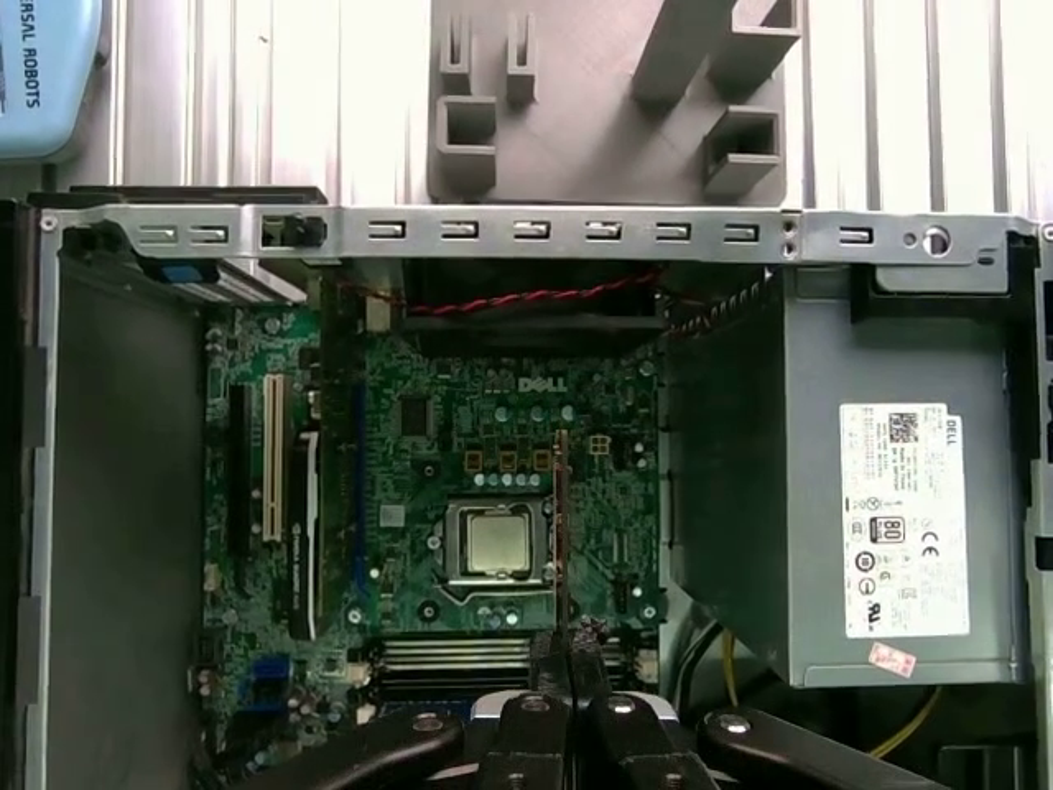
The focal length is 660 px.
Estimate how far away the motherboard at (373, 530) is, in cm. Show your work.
Physical size ≈ 24.1 cm
Edges: (206, 534), (657, 525)
Apparent size = √((657 - 206)² + (534 - 525)²) = 451 px
Distance from the camera = focal length × physical size / apparent size = 660 × 24.1 / 451 = 35.3 cm
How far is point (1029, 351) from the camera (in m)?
0.21
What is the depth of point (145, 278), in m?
0.27
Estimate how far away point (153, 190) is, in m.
0.23
